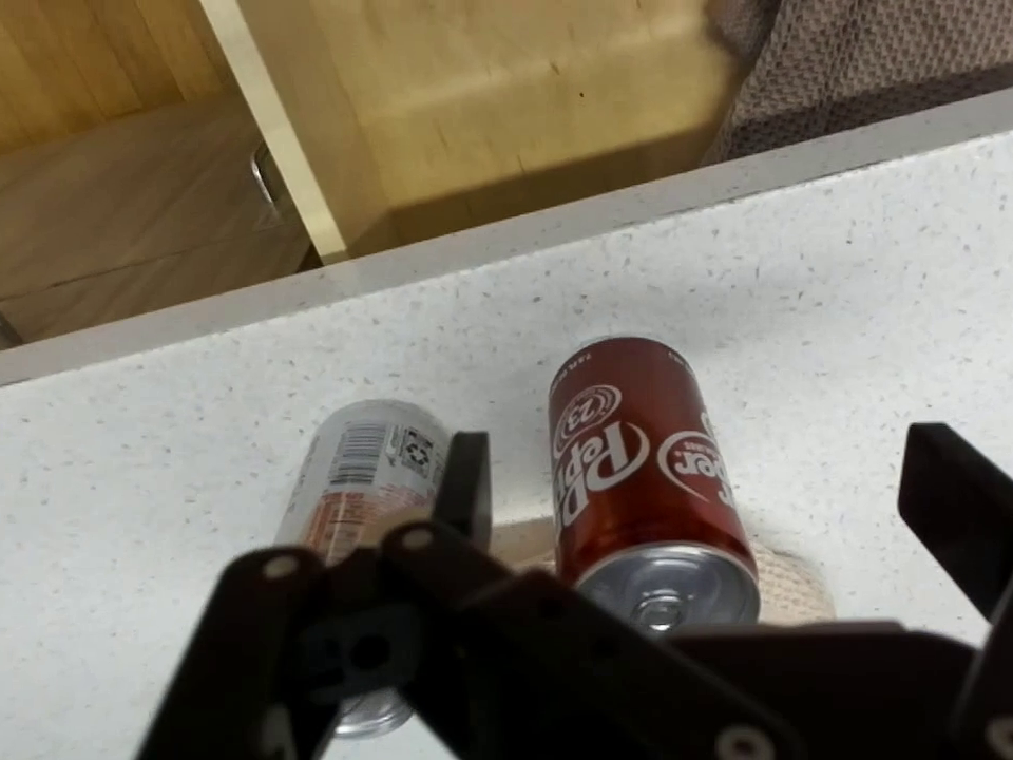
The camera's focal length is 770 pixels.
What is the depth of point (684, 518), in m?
0.21
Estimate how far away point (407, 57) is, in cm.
37.1
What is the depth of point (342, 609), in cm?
11.1
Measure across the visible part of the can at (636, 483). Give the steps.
Actual size ≈ 5.1 cm
Edge pixels: (554, 494), (725, 473)
Apparent size = √((725 - 554)² + (494 - 473)²) = 172 px
